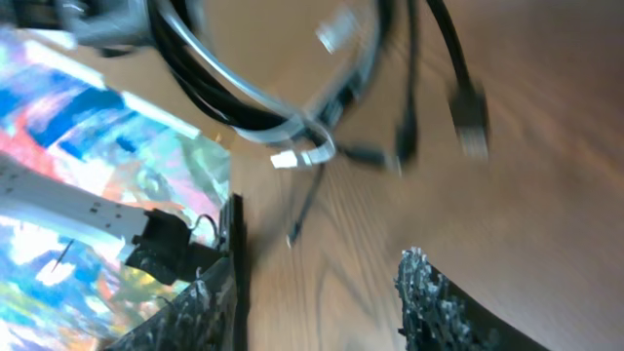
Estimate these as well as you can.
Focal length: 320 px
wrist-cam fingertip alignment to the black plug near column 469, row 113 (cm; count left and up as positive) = (-14, +0)
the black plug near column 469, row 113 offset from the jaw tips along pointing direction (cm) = 21
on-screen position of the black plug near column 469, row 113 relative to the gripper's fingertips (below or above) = above
